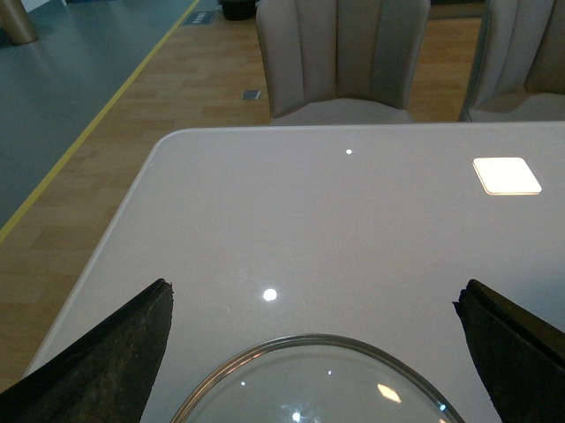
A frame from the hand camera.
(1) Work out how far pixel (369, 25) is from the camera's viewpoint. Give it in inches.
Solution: 42.2 in
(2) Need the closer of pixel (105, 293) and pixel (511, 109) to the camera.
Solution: pixel (105, 293)
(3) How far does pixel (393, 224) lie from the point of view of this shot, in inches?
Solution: 16.4 in
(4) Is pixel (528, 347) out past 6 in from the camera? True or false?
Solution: false
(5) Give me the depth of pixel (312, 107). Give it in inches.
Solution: 47.5 in
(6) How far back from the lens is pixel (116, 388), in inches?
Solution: 2.9 in
